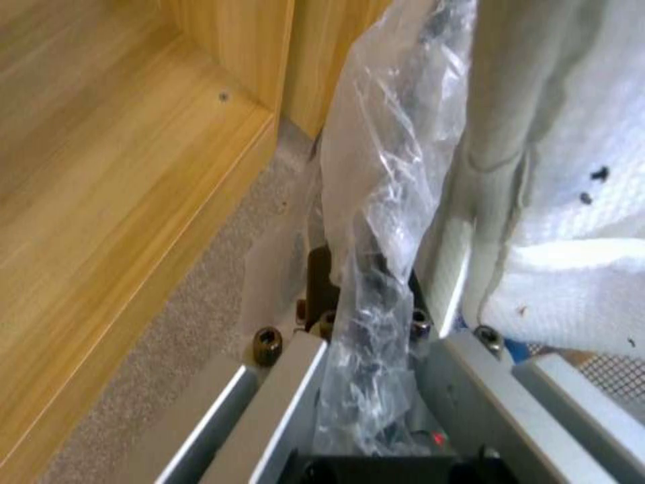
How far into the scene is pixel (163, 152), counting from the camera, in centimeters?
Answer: 44.1 cm
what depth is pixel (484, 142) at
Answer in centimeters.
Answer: 9.1 cm
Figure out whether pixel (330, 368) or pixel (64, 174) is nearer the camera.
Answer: pixel (330, 368)
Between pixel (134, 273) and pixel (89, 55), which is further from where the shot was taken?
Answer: pixel (89, 55)
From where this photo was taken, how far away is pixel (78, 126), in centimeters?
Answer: 42.7 cm
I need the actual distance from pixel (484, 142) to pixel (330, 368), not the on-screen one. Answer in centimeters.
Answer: 6.5 cm
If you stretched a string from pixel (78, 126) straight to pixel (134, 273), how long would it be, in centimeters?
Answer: 18.0 cm
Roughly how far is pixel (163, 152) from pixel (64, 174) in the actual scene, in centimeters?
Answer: 11.5 cm
